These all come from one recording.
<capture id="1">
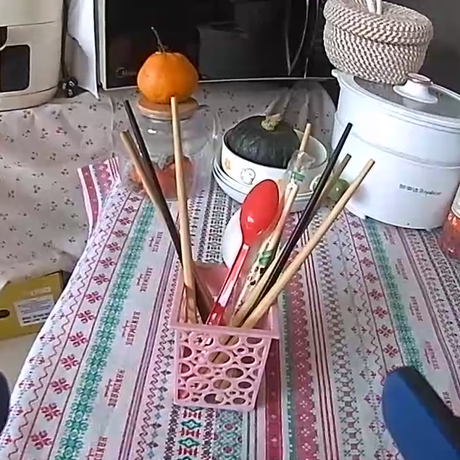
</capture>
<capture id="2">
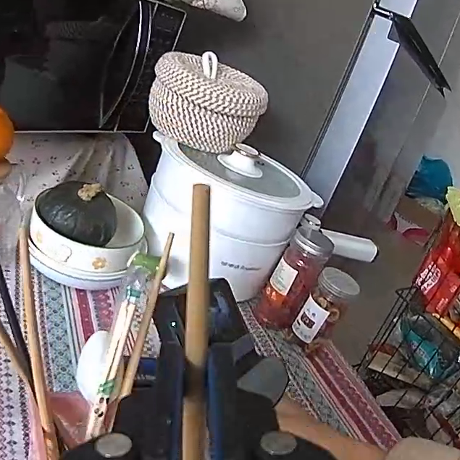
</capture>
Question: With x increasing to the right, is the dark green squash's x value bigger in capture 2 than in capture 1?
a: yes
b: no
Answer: b

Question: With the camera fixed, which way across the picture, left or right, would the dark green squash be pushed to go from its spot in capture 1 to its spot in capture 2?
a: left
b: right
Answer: a

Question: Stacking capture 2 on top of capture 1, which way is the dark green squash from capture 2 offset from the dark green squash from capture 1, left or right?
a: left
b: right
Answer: a

